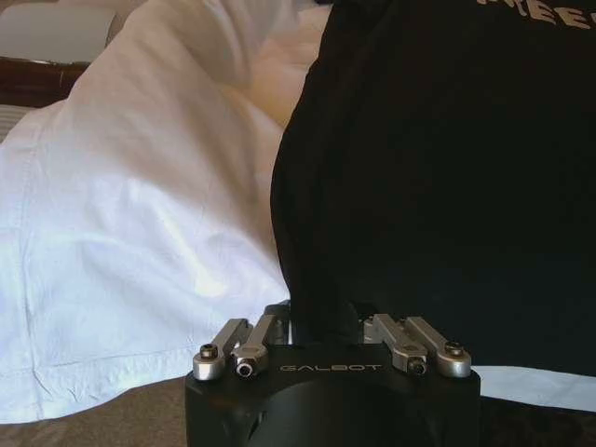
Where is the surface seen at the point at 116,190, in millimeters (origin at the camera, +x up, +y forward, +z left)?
(24, 226, 113)

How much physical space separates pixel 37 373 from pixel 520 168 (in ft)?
1.28

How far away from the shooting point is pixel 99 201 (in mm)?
225

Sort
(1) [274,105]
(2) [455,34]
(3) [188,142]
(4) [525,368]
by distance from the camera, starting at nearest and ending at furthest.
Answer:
(3) [188,142], (4) [525,368], (1) [274,105], (2) [455,34]

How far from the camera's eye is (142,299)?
248mm

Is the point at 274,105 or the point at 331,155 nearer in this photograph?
the point at 331,155

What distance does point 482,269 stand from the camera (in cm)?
26.7

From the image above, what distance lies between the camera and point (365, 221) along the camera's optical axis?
27.1 cm

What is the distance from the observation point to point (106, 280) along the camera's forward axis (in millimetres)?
239

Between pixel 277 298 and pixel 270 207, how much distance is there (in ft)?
0.21

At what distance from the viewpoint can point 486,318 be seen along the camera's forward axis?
26.7 centimetres

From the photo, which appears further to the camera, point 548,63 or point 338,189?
point 548,63

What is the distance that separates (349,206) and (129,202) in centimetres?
15.1

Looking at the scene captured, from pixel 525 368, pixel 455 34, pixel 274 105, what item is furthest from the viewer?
pixel 455 34

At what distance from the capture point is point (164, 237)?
23.5 cm

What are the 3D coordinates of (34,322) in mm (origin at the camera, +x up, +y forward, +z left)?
(-62, 239, 173)

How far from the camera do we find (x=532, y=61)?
37.1 centimetres

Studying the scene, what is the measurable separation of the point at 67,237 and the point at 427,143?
0.891 feet

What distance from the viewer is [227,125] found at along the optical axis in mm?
282

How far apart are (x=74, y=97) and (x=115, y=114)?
0.03 m

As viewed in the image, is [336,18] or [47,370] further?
[336,18]

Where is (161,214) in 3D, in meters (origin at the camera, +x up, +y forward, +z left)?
(0.009, 0.232, 0.087)

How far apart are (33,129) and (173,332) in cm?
16.0
